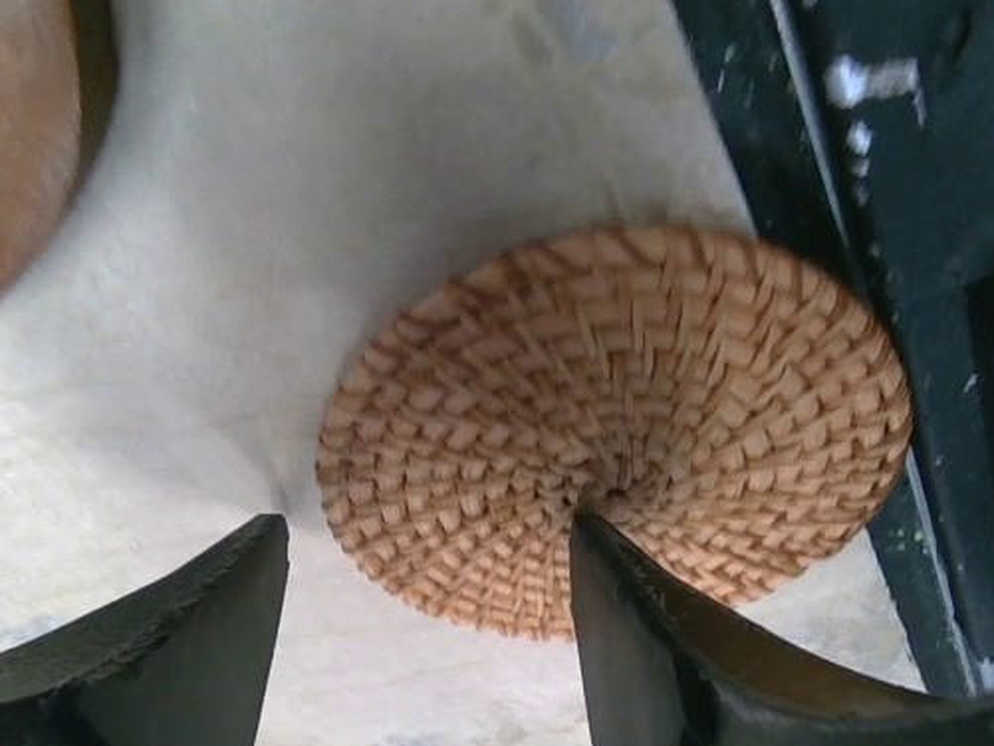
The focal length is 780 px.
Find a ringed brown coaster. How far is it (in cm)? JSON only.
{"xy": [687, 383], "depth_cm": 12.6}
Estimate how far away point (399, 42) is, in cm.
9.4
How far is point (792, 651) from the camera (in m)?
0.082
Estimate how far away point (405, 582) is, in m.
0.161
